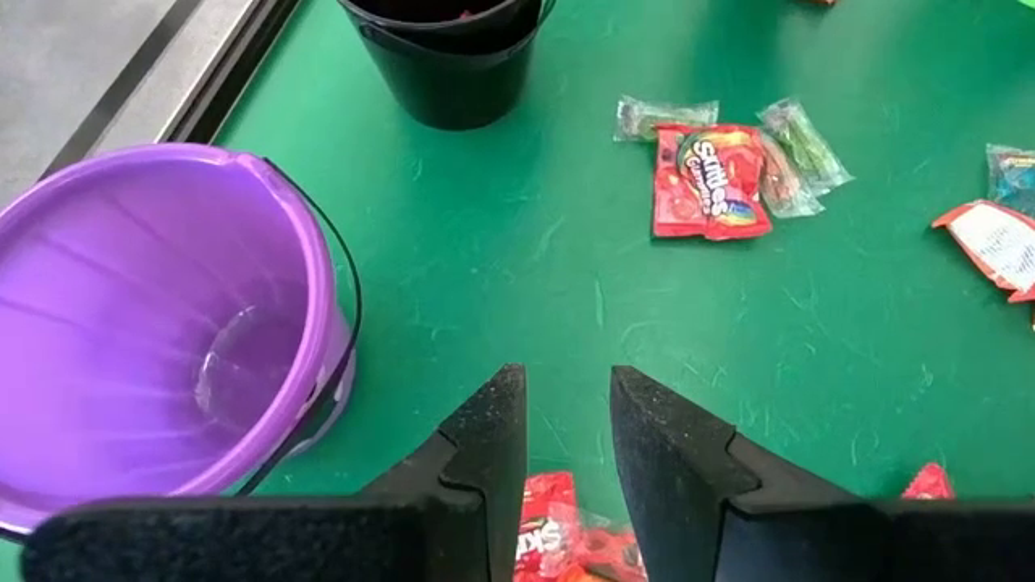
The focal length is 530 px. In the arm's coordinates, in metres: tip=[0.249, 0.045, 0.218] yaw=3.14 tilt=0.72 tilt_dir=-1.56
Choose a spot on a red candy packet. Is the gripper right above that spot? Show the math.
Red candy packet: pixel (709, 156)
Spot straight below the gripper: (546, 461)
Gap right in the picture ≈ 0.117 m
Gap up in the picture ≈ 0.202 m
Picture right, in the arm's axes = (cos(yaw), sin(yaw)) = (cos(3.14), sin(3.14)) = (-1.000, 0.002)
Picture up, in the arm's axes = (-sin(yaw), cos(yaw)) = (-0.002, -1.000)
Move = gap right * picture right + gap up * picture up = 0.117 * (-1.000, 0.002) + 0.202 * (-0.002, -1.000) = (-0.117, -0.202) m
Goal = tip + move = (0.249, 0.045) + (-0.117, -0.202) = (0.132, -0.157) m
Distance to move = sqrt((-0.117)^2 + (-0.202)^2) = 0.233 m
Lined up (within 0.02 m)? 0.233 >= 0.02, so no
